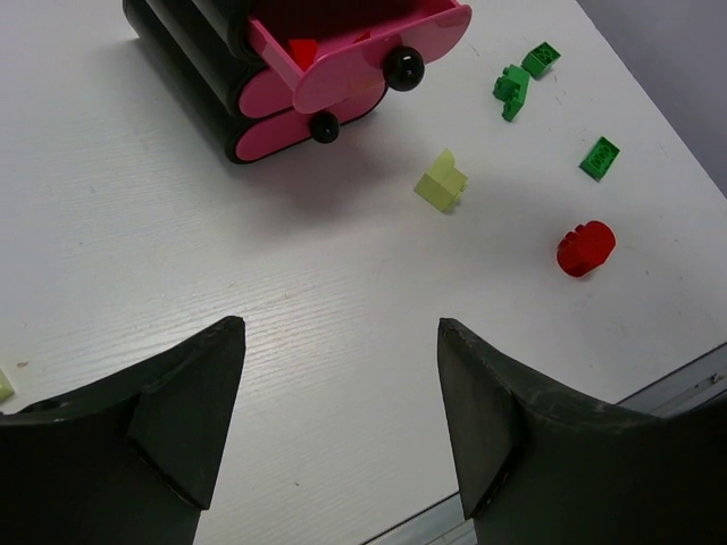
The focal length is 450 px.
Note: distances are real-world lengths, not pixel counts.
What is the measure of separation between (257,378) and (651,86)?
0.786 m

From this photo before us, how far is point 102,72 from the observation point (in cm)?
43.2

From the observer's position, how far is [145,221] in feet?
1.258

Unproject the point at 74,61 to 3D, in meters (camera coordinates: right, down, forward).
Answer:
(-0.273, -0.209, 0.429)

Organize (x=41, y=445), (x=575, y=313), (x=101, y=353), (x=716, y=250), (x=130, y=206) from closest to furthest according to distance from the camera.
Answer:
(x=41, y=445)
(x=101, y=353)
(x=130, y=206)
(x=575, y=313)
(x=716, y=250)

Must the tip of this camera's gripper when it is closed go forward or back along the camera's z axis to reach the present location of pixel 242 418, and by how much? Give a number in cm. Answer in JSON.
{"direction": "forward", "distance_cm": 19.2}

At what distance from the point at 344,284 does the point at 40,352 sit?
0.243 m

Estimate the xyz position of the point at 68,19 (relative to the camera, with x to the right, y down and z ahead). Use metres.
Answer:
(-0.290, -0.260, 0.447)

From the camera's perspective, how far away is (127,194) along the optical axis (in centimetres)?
38.9

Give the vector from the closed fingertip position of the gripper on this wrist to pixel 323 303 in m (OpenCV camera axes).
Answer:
(-0.023, 0.007, 0.249)

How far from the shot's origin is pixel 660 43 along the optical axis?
705 mm

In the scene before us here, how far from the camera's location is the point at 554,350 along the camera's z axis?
445mm

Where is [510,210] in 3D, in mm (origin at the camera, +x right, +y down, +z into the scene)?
(177, -75, 505)

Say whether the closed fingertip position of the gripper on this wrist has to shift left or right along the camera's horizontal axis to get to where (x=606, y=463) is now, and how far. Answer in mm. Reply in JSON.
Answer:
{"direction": "right", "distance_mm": 34}

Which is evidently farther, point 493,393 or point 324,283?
point 324,283

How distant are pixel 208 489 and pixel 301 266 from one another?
11.76 inches

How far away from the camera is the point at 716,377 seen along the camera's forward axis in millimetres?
494

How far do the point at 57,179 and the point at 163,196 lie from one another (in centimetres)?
8.6

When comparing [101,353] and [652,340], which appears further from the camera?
[652,340]

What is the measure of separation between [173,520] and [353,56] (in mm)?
283

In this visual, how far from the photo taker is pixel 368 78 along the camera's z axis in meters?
0.327

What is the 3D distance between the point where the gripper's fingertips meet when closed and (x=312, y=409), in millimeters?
230

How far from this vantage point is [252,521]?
1.037ft

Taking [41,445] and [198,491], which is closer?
[41,445]

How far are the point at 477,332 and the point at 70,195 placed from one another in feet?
1.257

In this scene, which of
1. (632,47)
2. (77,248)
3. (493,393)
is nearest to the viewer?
(493,393)

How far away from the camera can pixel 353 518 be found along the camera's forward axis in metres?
0.335
